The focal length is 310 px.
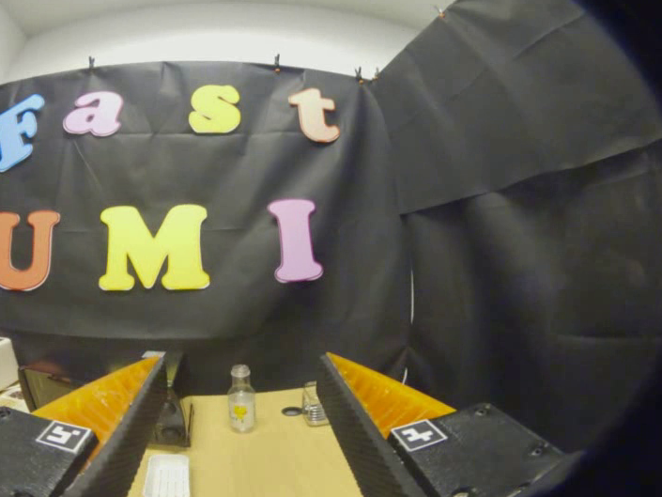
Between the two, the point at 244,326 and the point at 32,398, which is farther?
the point at 244,326

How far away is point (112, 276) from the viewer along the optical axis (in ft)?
2.407

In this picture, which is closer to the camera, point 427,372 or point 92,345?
point 92,345

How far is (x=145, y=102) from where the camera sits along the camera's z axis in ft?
2.715

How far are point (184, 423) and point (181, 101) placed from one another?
1144 millimetres

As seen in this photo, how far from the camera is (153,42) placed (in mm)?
1188

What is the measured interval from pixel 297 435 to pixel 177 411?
279mm

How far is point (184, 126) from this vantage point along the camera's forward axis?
2.919 feet

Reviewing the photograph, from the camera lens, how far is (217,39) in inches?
53.34

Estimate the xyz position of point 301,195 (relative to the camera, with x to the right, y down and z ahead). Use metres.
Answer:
(-0.095, -0.202, 1.013)

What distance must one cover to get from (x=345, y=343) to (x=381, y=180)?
682 millimetres

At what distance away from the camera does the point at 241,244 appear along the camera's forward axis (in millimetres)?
912

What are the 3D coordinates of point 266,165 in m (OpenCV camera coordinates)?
(-0.211, -0.321, 0.981)

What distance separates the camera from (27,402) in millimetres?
280

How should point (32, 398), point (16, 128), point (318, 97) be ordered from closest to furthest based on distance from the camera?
1. point (32, 398)
2. point (16, 128)
3. point (318, 97)

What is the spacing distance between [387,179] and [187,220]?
2.488 ft

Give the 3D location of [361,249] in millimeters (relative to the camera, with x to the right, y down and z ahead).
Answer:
(111, 4, 1065)

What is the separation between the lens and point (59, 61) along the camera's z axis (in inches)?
35.07

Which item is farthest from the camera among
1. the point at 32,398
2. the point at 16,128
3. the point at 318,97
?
the point at 318,97

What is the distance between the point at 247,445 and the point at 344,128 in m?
1.220

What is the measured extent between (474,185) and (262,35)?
1725mm

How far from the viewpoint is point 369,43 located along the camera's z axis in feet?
6.084

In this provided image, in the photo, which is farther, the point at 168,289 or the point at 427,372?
the point at 427,372
